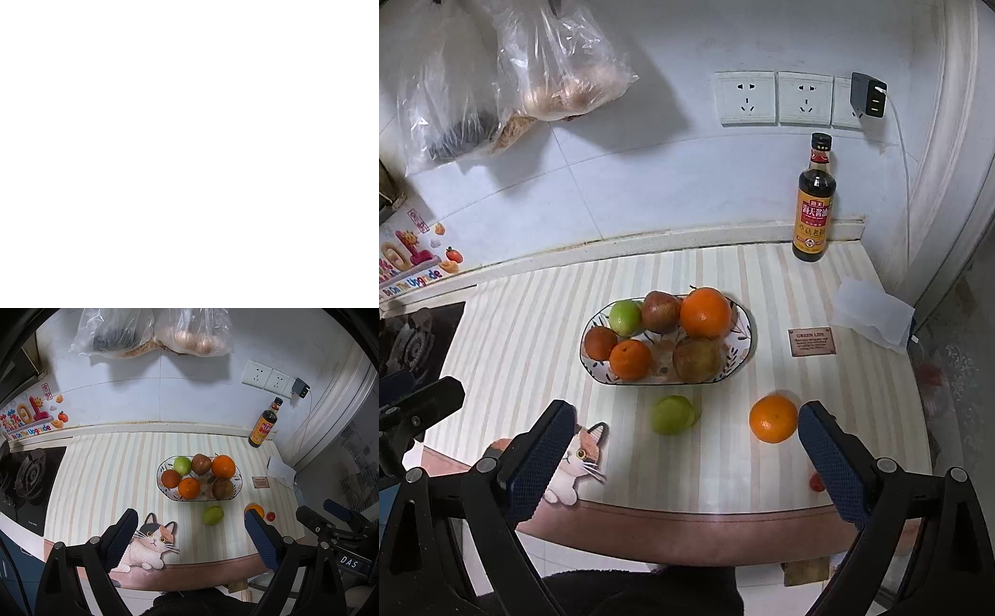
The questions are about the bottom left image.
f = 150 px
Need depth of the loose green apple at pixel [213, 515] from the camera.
Looking through the camera, the loose green apple at pixel [213, 515] is about 368 mm away.
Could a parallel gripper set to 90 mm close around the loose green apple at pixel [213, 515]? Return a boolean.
true
